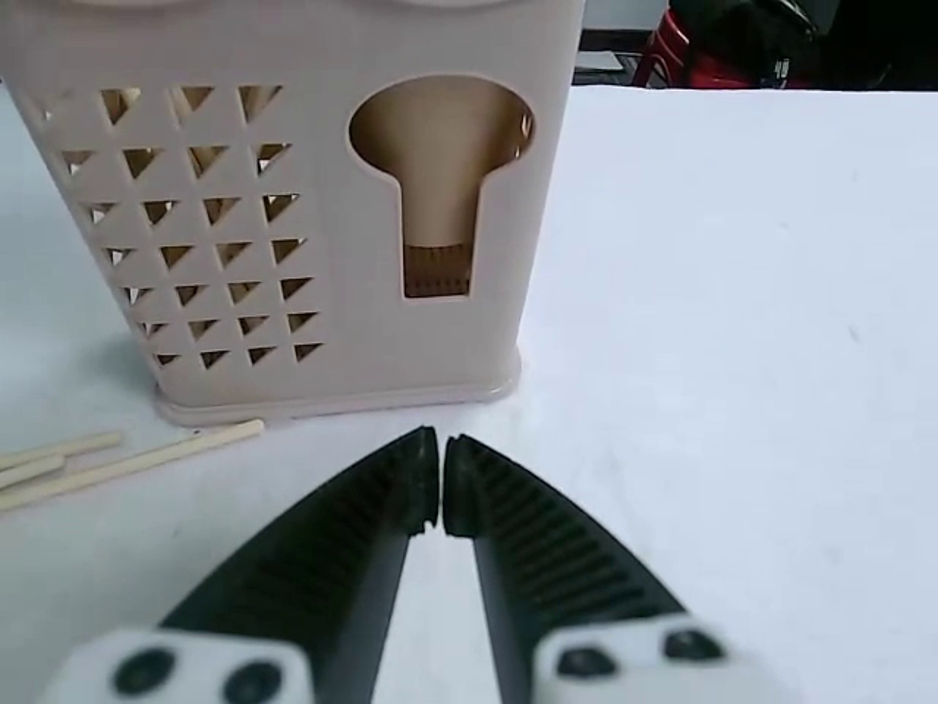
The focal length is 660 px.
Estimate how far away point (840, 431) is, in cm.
26.4
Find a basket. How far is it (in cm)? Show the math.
Location: (295, 220)
Endpoints: (71, 213), (543, 213)
Span in pixels = 543 - 71 = 472 px
Physical span: about 13.0 cm
Distance = focal length * physical span / span in pixels = 660 * 13.0 / 472 = 18.2 cm
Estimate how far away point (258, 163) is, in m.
0.175
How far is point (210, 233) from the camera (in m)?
0.186
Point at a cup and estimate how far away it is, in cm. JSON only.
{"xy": [441, 176], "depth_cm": 18.6}
